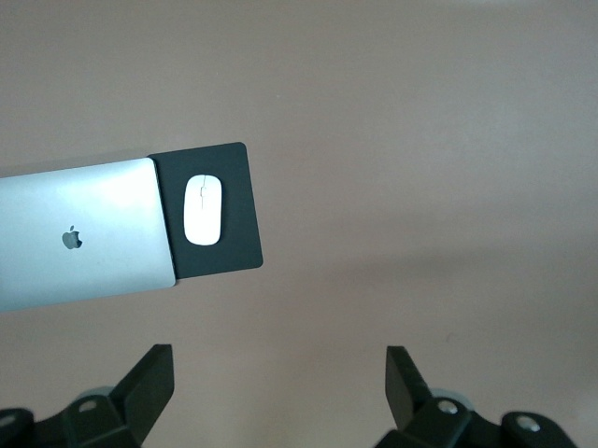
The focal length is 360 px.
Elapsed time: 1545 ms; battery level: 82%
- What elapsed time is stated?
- 1545 ms
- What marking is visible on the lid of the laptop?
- A dark Apple logo
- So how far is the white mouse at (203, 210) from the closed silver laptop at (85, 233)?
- My estimate is 0.194 meters.
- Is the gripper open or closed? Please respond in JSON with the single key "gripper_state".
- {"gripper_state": "open"}
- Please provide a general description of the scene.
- A closed silver laptop lies at the left side of a plain, light-coloured surface, next to a dark pad with a white computer mouse on it. Two black gripper fingers are visible along the bottom edge, and the right side of the surface is empty.
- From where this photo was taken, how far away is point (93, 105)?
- I'd say 0.565 meters.
